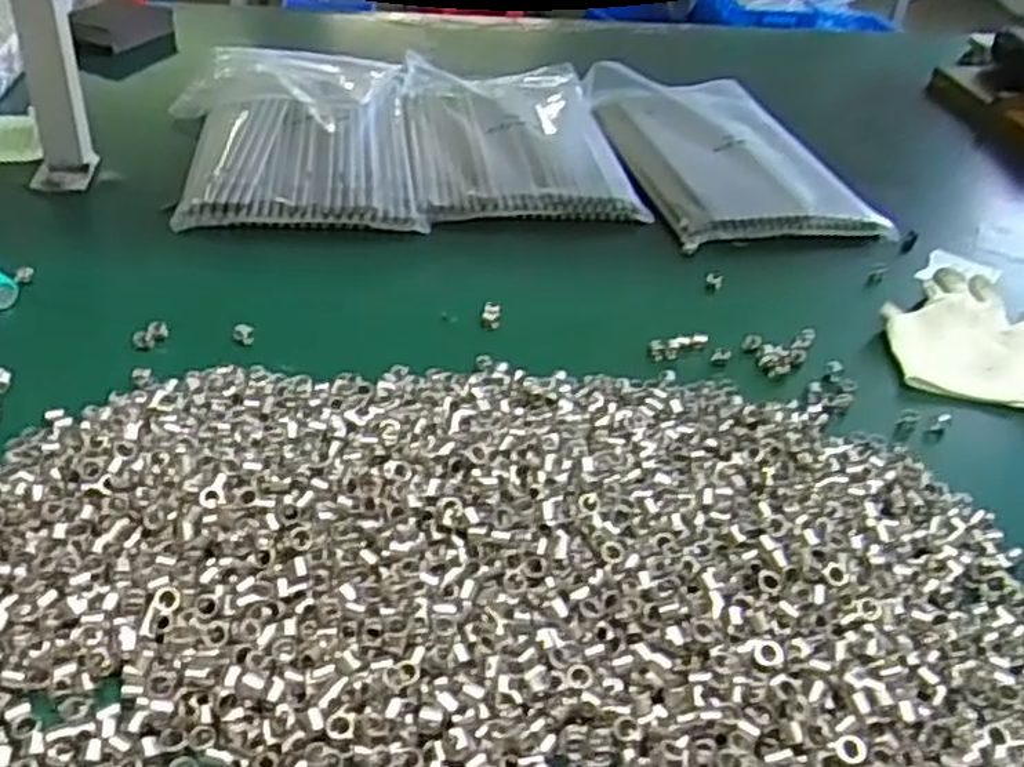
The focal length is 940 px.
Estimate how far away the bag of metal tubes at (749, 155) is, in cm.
86.1
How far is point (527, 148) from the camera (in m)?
0.841
